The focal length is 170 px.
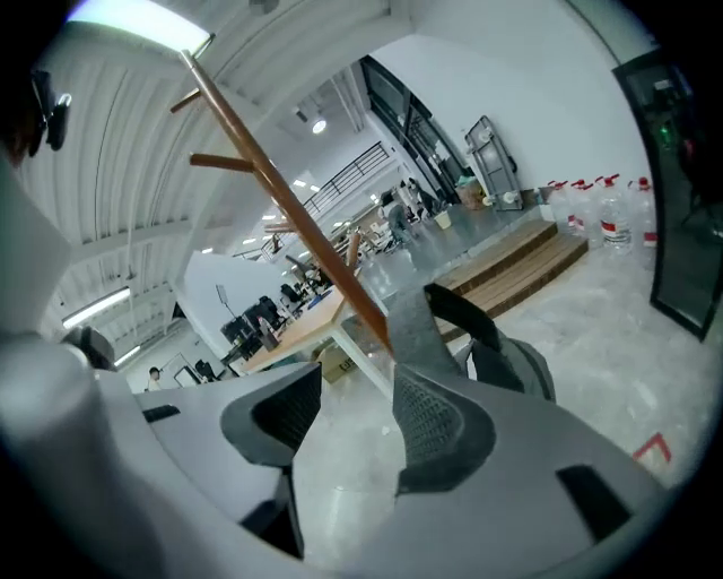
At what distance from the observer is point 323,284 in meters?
5.685

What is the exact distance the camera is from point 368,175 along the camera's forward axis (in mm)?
5870

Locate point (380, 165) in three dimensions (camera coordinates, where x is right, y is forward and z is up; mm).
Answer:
(779, 5714, 4543)

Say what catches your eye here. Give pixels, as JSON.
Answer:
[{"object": "grey strap", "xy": [412, 322]}]

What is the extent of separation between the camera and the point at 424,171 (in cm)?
473.7

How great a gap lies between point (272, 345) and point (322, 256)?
41.80 inches

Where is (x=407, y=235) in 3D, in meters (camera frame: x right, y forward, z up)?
(1.142, 3.935, 1.182)

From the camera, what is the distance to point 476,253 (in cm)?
153.4

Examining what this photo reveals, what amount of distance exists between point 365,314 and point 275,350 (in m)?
1.017

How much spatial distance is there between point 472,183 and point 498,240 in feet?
5.172

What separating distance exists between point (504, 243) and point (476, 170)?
4.817ft

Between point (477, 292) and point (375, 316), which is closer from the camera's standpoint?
point (375, 316)

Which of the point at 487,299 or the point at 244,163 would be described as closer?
the point at 244,163

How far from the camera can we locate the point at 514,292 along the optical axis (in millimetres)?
1000

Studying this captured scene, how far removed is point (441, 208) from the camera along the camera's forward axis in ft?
15.495

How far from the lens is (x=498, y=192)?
1702mm

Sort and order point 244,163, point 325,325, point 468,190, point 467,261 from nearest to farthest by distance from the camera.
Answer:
point 244,163 → point 325,325 → point 467,261 → point 468,190

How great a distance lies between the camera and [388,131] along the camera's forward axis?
458.2cm
